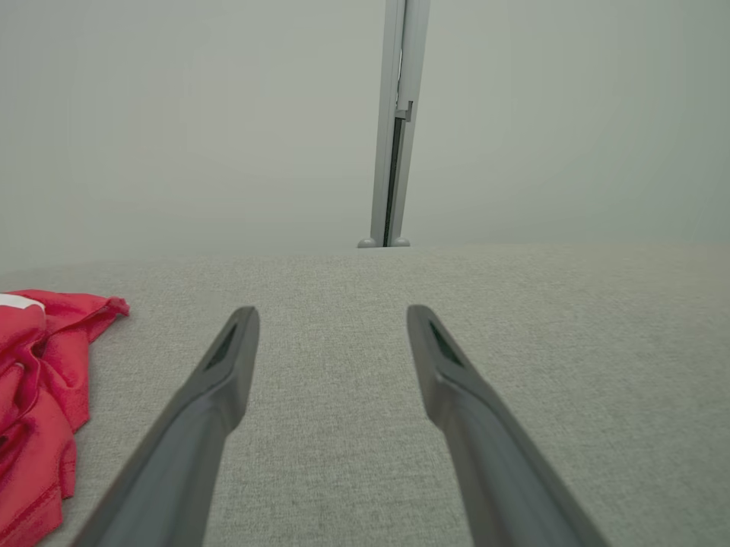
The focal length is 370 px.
distance camera the surface at <691, 95>
Close to 0.751 m.
Which sits further from the lens, the surface at <627, 234> or the surface at <598, 94>?
The surface at <627, 234>, by depth.
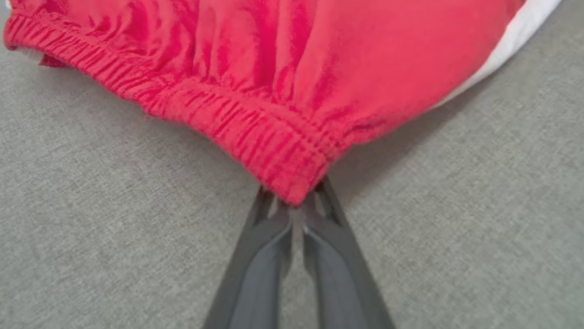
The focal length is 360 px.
distance camera the surface at <465, 89>
Close to 0.164 m.
Which sits further from the lens, the surface at <436, 92> or the surface at <45, 319>?
The surface at <436, 92>, by depth.
